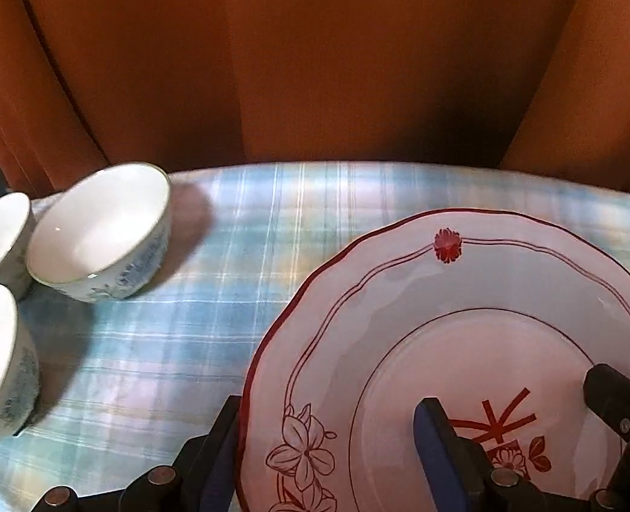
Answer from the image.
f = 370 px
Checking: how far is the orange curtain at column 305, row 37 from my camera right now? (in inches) It's about 10.7 inches away.
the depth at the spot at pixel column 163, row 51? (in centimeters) Estimated at 26.9 centimeters.
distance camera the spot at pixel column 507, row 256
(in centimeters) About 12.7 centimeters.
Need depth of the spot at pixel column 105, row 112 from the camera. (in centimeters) Depth: 30.9 centimeters.
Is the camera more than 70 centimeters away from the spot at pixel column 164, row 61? No
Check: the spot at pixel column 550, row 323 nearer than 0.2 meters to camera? Yes
